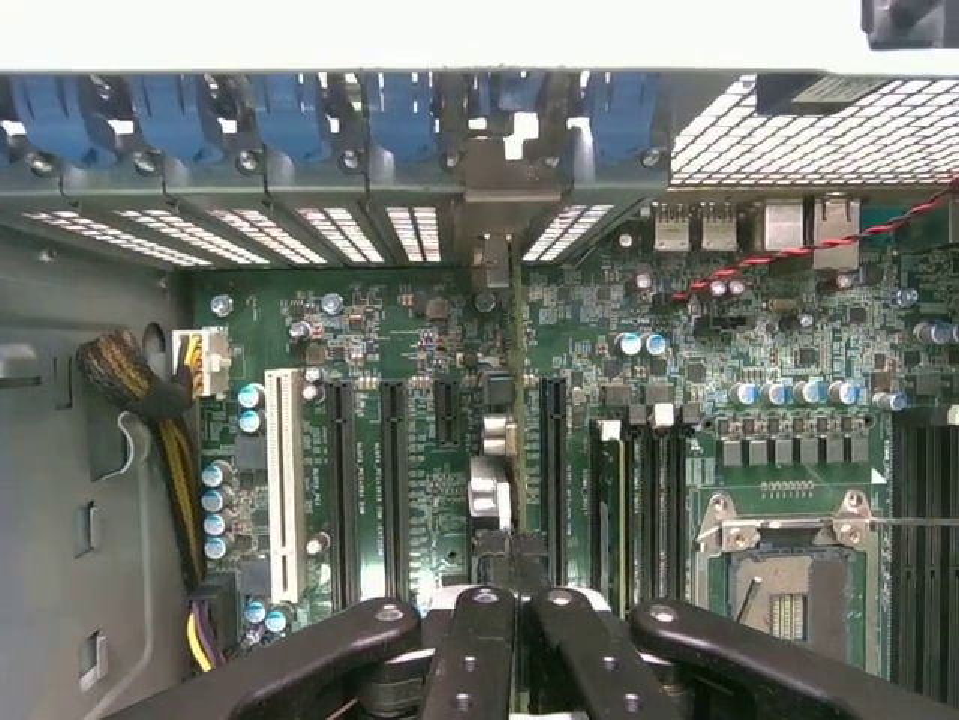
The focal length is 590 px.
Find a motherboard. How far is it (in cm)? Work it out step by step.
Position in the image: (691, 446)
Edge pixels: (200, 425), (892, 456)
Span in pixels = sqrt((892 - 200)^2 + (456 - 425)^2) = 693 px
Actual span ≈ 27.5 cm
Depth = focal length * actual span / span in pixels = 590 * 27.5 / 693 = 23.4 cm
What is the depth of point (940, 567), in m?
0.238
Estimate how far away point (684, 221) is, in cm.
21.5
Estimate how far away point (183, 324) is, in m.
0.223
